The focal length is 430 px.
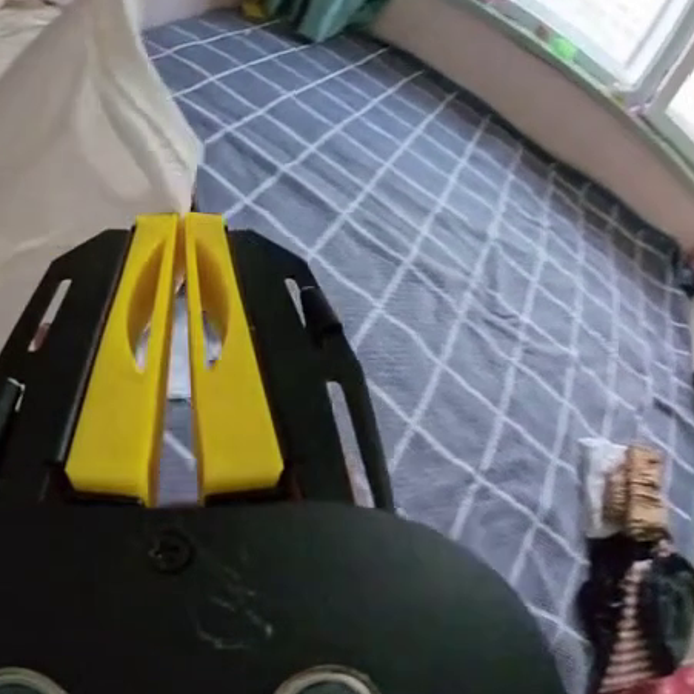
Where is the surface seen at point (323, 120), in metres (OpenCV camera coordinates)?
(-0.040, -0.651, 1.150)

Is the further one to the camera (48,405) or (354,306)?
(354,306)

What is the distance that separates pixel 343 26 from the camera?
155.3 cm

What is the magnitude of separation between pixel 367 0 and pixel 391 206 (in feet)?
3.84

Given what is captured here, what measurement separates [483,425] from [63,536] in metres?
0.96

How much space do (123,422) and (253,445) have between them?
0.85 inches

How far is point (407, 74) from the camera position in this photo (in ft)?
5.20

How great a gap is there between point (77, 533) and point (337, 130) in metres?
1.28

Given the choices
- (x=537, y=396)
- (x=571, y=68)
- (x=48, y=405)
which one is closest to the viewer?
(x=48, y=405)

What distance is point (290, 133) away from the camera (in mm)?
1053

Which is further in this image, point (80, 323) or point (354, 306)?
point (354, 306)

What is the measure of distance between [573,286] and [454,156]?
1.917 ft

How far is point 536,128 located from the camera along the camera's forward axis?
5.731 feet

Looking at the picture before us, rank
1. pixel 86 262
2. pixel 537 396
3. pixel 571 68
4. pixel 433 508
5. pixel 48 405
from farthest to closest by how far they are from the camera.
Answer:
pixel 571 68
pixel 537 396
pixel 433 508
pixel 86 262
pixel 48 405

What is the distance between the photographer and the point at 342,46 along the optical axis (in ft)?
4.88

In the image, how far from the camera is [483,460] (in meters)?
0.90

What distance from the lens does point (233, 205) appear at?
855 millimetres

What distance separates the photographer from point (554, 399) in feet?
3.57

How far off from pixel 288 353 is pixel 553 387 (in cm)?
116.8

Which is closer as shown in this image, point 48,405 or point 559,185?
point 48,405

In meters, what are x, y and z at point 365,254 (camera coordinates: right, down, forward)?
(0.045, -0.202, 0.967)

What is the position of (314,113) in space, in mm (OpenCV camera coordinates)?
(-67, -680, 1150)

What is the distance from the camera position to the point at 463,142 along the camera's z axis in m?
1.48
